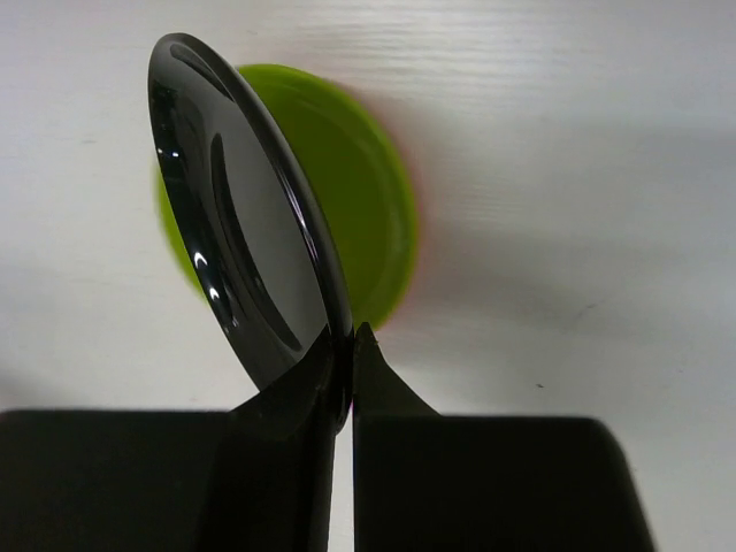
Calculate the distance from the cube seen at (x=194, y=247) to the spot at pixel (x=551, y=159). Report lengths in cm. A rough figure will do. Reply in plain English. I can't see the cube here.
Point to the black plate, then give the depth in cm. (x=242, y=240), 21 cm
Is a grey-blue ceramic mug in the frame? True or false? false
